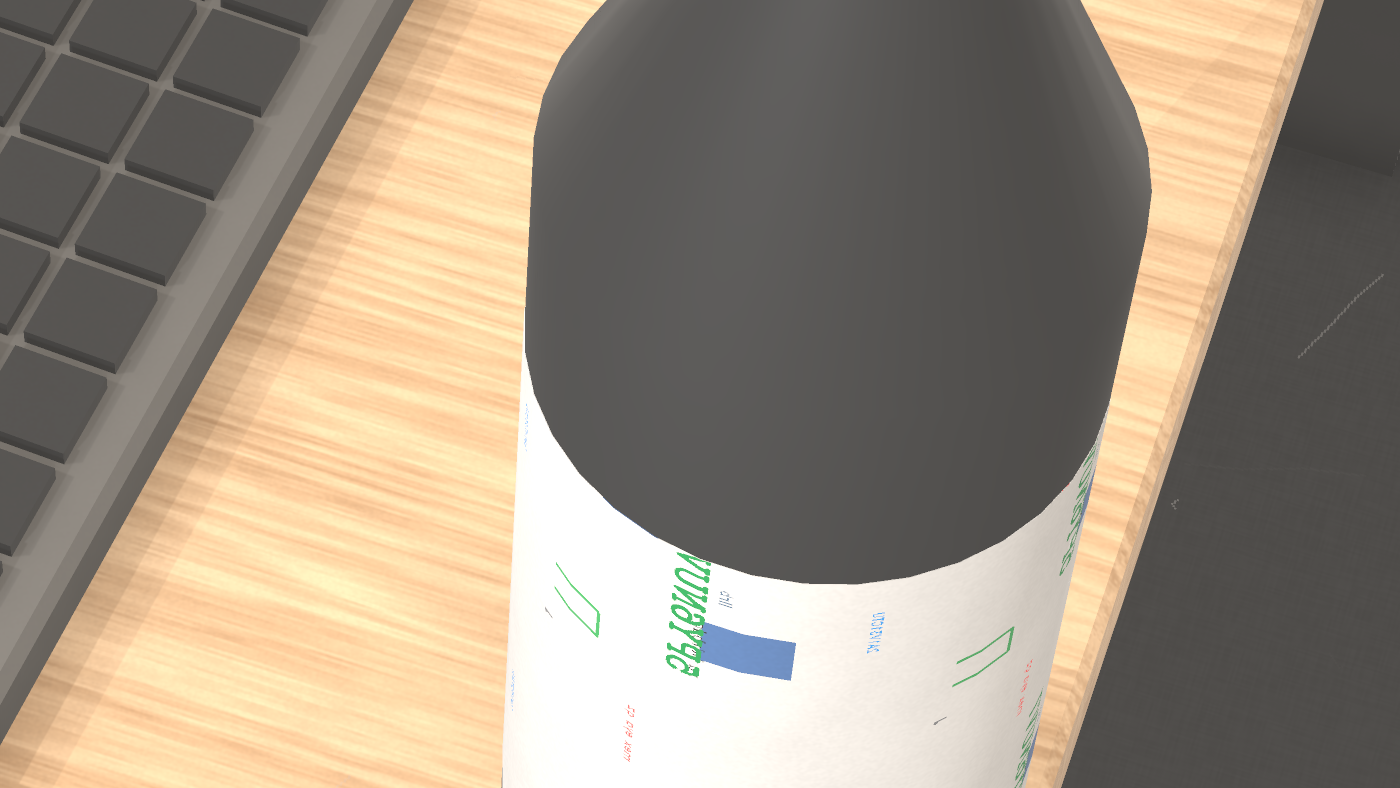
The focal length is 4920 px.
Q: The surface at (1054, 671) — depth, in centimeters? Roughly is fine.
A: 78
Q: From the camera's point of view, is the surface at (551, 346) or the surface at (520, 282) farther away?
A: surface at (520, 282)
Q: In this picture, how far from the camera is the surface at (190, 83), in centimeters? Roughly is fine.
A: 82
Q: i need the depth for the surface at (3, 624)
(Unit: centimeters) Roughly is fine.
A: 76
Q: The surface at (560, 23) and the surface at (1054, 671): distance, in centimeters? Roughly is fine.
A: 15
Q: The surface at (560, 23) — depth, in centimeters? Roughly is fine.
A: 85
